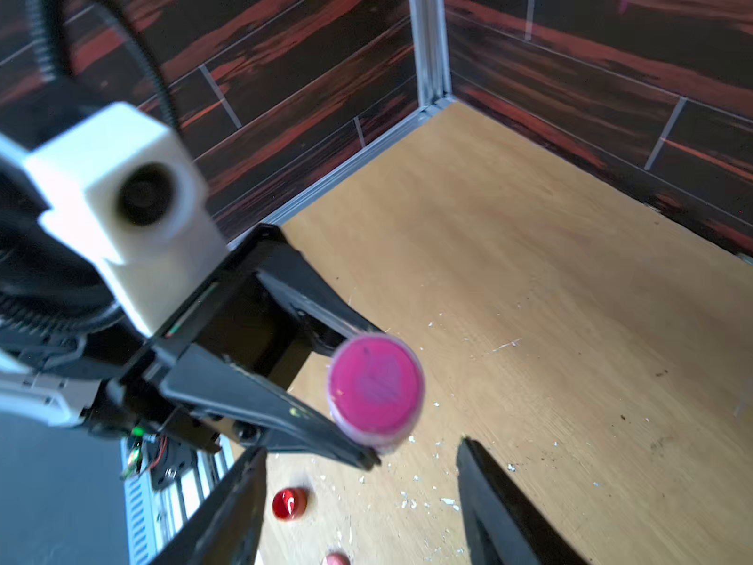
Operator: How far must you still advance to be level with the small red paint jar at (x=290, y=501)?
A. 178 mm
B. 313 mm
Robot: A.
Operator: Which way should I jog the tool to line it up with the small red paint jar at (x=290, y=501), left or right?
A. right
B. left
Robot: B.
Operator: How far are you from the pinkish-purple lid at (x=375, y=387)? Measure from the fingertips.
A. 20 mm
B. 45 mm
Robot: A.
